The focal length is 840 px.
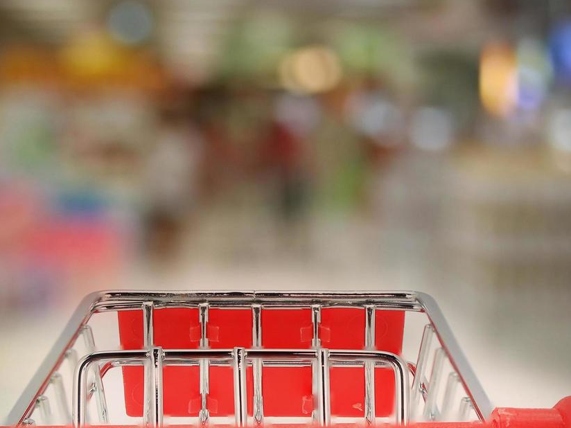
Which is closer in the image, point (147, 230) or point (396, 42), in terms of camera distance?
point (147, 230)

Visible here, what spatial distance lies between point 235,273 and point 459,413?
359 millimetres

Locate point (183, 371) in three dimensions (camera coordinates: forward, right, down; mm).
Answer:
(1000, -121, 186)

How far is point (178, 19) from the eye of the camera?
13.3 metres

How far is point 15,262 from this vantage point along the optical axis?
19.1 feet

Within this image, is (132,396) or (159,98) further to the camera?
(159,98)

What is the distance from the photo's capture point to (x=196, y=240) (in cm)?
556

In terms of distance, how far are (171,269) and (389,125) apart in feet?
33.1

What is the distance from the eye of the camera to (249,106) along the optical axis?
44.6 feet

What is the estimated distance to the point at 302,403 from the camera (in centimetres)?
102

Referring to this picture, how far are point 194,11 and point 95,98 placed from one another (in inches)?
124

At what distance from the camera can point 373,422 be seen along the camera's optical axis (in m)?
0.96

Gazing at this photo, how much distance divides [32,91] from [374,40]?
618cm

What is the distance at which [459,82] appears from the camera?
37.5ft

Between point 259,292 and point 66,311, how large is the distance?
254 millimetres

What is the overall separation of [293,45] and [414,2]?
8.14 feet

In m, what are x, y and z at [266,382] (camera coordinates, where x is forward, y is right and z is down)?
(1.02, -0.02, 0.20)

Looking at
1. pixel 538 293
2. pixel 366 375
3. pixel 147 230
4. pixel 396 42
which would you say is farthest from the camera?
pixel 396 42

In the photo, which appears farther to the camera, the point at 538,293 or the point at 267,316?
the point at 538,293

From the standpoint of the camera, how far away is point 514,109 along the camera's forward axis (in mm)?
11097

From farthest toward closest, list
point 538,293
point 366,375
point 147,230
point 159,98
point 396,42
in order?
point 396,42
point 159,98
point 147,230
point 538,293
point 366,375

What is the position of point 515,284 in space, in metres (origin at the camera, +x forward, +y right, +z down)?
(6.11, 1.64, 0.50)

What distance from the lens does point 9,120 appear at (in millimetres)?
8037
